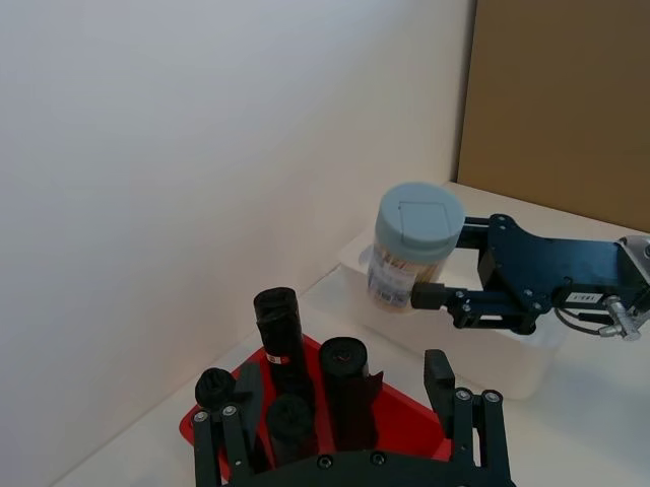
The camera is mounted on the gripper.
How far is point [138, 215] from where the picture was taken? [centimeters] 42.2 centimeters
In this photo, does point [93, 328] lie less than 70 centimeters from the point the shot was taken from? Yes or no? Yes
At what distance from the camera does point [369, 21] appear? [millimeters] 589 millimeters
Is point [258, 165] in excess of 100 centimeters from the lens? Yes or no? No
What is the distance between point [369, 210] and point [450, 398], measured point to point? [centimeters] 60.8 centimeters
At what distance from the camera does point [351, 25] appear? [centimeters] 56.5 centimeters
